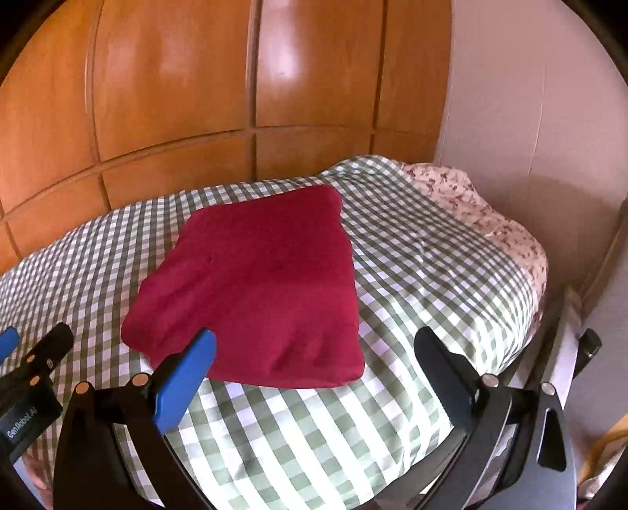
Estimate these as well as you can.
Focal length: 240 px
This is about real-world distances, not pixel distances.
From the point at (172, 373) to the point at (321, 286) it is 162 mm.
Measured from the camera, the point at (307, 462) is 148 mm away.
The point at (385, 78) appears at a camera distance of 580 mm.
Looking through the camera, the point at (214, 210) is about 292 mm away.
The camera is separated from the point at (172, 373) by 72 mm.
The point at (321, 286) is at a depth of 221 mm.
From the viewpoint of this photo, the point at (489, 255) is 373 mm away.
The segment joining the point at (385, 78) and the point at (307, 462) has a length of 898 mm.
